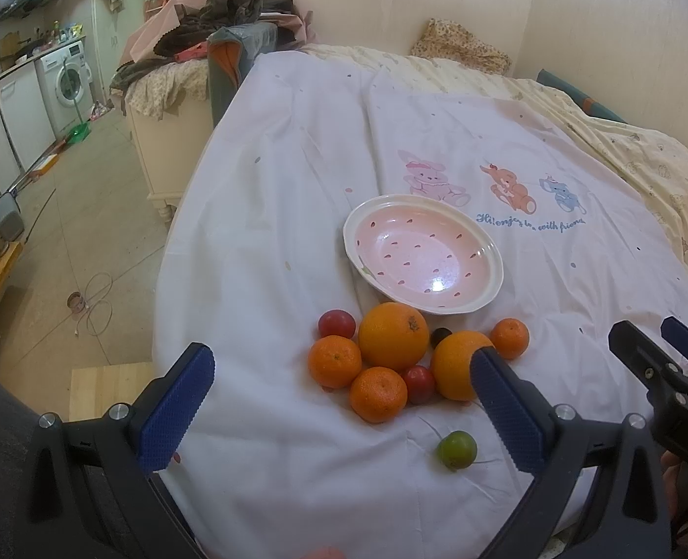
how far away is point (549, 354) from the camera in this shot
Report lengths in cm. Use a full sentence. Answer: Point (549, 354) appears at a camera distance of 28 cm.
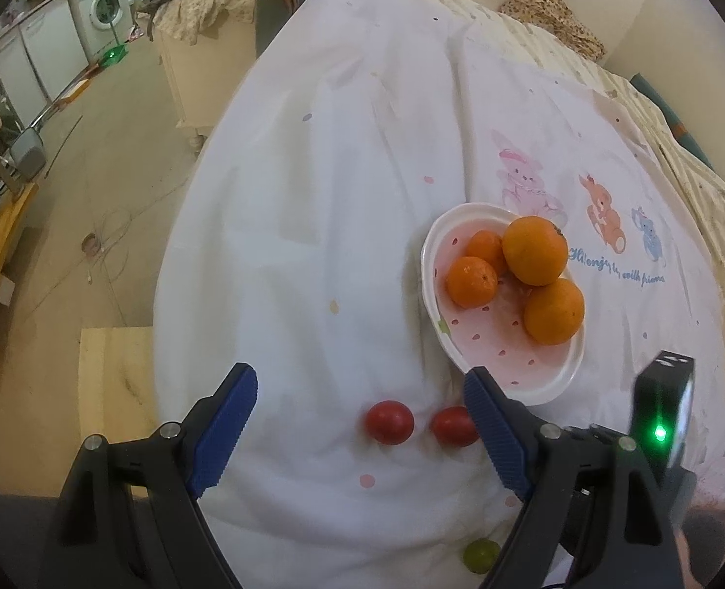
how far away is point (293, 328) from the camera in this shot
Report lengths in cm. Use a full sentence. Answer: Point (293, 328) appears at a camera distance of 20 cm.
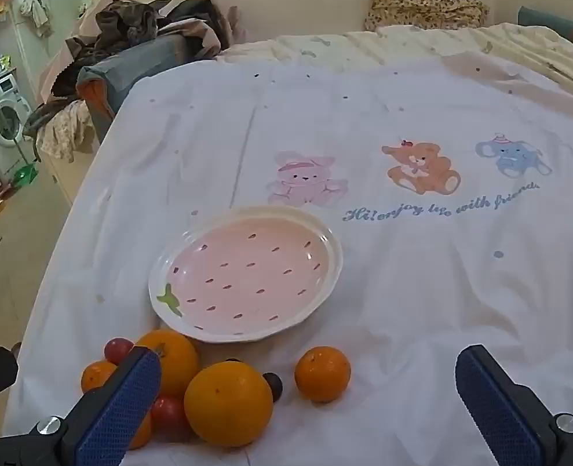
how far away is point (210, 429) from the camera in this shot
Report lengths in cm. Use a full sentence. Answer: Point (210, 429) appears at a camera distance of 21 cm.
